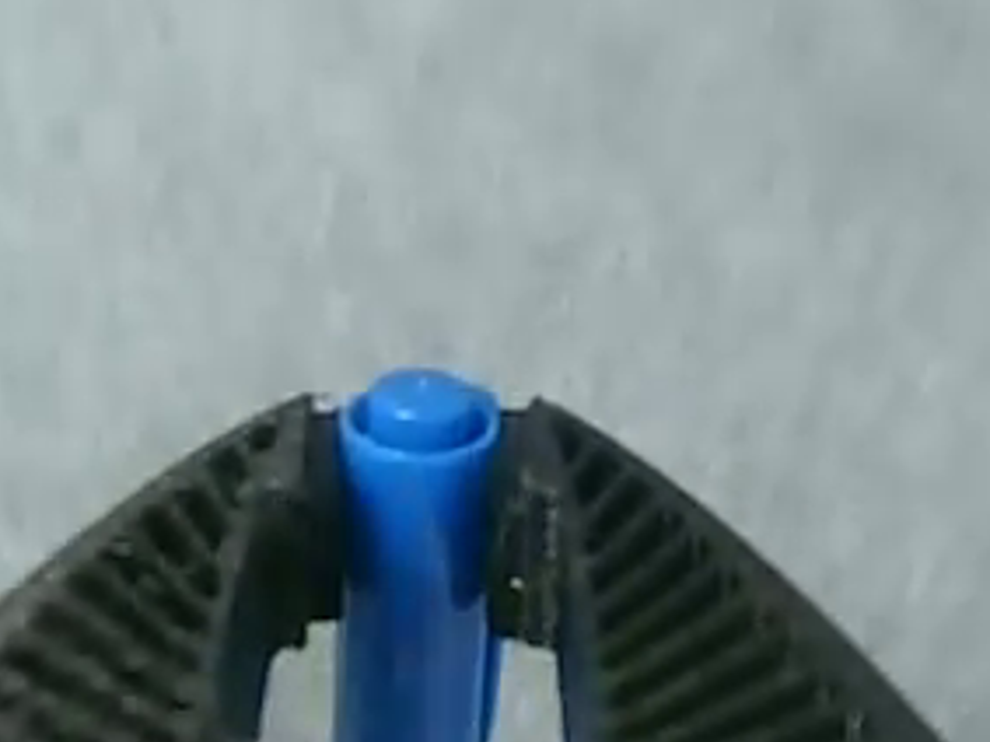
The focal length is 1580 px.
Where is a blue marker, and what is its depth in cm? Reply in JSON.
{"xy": [414, 687], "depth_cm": 13.8}
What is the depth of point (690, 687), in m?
0.098
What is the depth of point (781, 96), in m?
0.398
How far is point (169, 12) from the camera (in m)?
0.398
